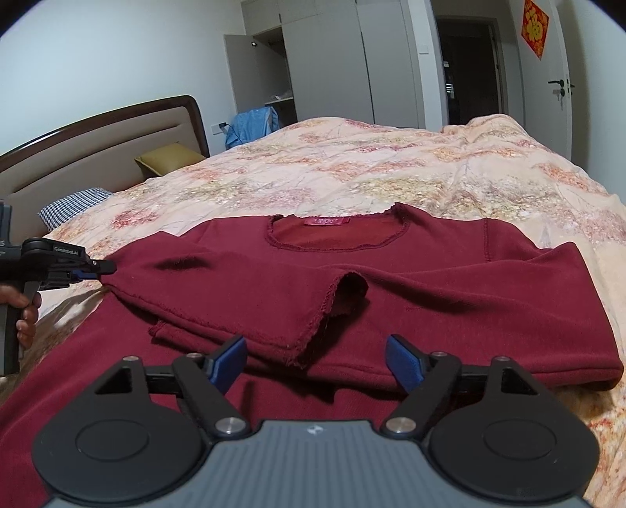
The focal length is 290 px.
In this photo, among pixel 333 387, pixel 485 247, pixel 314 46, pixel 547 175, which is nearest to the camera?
pixel 333 387

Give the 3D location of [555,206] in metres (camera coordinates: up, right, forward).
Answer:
(0.088, 0.329, 0.292)

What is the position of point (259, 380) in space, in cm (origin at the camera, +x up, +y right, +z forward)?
(-6.5, -3.3, 16.1)

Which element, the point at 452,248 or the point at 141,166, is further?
the point at 141,166

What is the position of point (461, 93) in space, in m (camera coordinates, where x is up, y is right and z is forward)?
(2.434, 2.002, 3.089)

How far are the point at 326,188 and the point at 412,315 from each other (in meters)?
0.369

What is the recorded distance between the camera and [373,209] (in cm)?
38.3

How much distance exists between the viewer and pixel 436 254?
0.821ft

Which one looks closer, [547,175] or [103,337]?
[103,337]

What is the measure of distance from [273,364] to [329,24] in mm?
3082

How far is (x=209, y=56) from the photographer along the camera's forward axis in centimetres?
211.5

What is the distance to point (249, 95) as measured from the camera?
2.679m

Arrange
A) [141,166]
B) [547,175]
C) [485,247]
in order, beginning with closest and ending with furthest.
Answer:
1. [485,247]
2. [547,175]
3. [141,166]

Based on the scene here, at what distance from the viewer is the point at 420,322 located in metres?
0.177

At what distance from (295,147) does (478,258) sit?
1.078 meters

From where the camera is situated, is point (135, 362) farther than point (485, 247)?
No

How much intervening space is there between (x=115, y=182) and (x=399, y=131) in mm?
1648

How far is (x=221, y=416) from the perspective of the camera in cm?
6.1

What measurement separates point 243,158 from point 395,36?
209.5 centimetres

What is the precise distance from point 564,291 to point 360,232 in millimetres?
222

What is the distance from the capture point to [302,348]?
15.7 cm

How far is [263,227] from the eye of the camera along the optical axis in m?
0.377

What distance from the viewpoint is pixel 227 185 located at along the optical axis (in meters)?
0.678
